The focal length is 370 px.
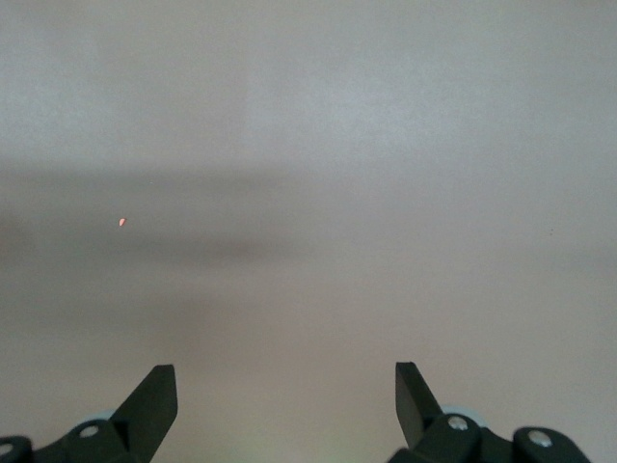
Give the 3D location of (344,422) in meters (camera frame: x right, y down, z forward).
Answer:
(0.058, 0.326, 0.639)

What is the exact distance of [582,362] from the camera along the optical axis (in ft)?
2.025

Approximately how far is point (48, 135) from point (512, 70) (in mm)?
650

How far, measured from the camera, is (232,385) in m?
0.619

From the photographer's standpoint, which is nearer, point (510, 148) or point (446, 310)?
point (510, 148)

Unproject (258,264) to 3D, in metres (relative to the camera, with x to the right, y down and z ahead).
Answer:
(-0.079, 0.048, 0.570)

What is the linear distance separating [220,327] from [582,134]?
2.003 feet

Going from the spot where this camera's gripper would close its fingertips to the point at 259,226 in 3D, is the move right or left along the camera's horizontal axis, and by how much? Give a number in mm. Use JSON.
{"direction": "left", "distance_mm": 65}

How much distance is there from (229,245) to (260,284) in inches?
3.00

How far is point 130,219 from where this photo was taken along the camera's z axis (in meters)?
0.549

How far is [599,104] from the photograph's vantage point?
51.8cm

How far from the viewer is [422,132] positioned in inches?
20.68

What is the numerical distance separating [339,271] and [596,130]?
419 millimetres

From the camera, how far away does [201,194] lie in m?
0.542

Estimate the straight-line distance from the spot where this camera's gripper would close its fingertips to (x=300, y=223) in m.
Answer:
0.398

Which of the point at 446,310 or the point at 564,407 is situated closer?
the point at 446,310

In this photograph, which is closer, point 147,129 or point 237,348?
point 147,129

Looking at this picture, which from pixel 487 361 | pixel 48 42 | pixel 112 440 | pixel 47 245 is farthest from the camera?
pixel 487 361

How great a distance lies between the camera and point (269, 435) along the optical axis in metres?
0.644

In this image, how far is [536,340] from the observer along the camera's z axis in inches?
23.90

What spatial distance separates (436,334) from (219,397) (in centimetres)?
37.5

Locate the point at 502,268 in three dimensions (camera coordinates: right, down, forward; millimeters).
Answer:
(298, 55, 576)

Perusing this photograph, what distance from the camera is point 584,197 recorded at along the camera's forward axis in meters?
0.550

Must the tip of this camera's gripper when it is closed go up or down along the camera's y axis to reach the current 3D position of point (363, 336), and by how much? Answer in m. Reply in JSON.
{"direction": "down", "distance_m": 0.106}

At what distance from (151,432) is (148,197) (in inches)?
18.43

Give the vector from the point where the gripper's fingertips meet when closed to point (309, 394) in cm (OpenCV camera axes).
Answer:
(0.9, 21.1, 46.1)

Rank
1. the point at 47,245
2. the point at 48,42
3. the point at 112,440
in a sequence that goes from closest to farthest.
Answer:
1. the point at 112,440
2. the point at 48,42
3. the point at 47,245
